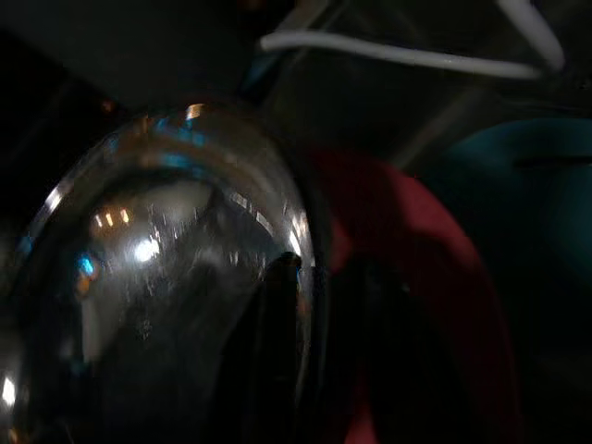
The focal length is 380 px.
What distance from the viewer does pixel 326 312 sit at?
87 mm

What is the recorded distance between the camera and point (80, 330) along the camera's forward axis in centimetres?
16.5

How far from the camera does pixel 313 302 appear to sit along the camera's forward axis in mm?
87

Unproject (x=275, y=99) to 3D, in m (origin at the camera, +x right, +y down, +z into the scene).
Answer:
(-0.019, -0.098, 0.305)

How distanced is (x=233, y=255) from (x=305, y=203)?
0.049 meters

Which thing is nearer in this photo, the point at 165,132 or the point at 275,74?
the point at 165,132

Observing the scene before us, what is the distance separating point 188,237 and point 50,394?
88 millimetres

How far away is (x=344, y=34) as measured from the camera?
0.991 feet

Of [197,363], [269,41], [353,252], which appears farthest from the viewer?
[269,41]

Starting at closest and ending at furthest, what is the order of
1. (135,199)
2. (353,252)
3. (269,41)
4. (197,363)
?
1. (353,252)
2. (197,363)
3. (135,199)
4. (269,41)

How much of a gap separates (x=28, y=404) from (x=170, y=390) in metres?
0.068

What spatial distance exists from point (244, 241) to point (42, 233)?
11.1 cm

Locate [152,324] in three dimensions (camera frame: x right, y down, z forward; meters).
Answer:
(-0.060, 0.043, 0.153)

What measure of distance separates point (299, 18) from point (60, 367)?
28.0cm

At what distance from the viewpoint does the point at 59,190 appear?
0.179m

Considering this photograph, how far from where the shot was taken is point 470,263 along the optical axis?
0.107 meters

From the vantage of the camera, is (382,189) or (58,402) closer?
(382,189)

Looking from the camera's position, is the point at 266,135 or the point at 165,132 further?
the point at 165,132

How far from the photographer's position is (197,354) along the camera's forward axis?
0.138 metres

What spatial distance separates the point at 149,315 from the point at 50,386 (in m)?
0.053

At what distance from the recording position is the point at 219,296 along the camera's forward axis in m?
0.138

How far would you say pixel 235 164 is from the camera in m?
0.134

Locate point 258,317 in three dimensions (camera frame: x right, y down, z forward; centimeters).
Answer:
(-0.9, 2.1, 8.2)
